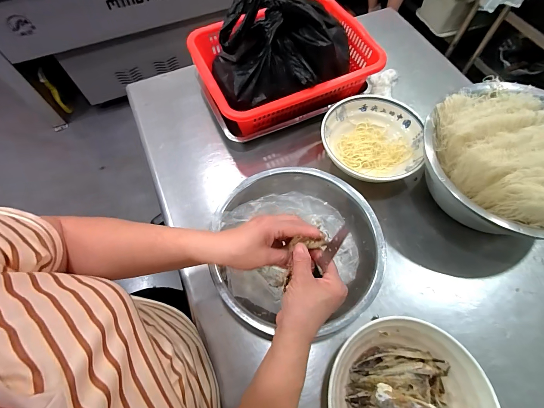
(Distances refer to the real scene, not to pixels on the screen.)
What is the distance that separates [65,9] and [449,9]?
1.947m

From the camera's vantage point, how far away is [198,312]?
525mm

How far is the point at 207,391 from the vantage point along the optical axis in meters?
0.411

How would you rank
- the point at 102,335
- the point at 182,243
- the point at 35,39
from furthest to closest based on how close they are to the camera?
the point at 35,39 → the point at 182,243 → the point at 102,335

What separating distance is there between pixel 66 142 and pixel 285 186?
1643 mm

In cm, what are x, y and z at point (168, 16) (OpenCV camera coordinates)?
(-50.9, -92.2, 139.2)

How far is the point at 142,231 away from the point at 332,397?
34.2cm

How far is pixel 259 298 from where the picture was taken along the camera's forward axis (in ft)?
1.560

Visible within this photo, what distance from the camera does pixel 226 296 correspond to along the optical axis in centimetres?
44.3

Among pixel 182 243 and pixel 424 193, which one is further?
pixel 424 193

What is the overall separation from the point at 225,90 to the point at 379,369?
0.590 meters

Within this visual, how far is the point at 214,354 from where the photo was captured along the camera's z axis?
489mm

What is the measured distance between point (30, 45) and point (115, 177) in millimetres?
662

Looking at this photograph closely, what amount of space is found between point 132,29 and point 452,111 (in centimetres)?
149.7

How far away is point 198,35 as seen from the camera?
67.2cm

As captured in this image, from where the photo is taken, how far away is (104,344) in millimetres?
237

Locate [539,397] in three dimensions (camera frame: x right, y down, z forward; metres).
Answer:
(0.425, 0.307, 0.450)

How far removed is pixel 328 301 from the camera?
31.8 centimetres

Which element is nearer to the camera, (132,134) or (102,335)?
(102,335)

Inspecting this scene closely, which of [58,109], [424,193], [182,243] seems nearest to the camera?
[182,243]

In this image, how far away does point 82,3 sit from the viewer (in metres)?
1.214

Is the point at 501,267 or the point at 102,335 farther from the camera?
the point at 501,267

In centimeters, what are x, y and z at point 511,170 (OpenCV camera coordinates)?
(39.3, -5.5, 46.5)
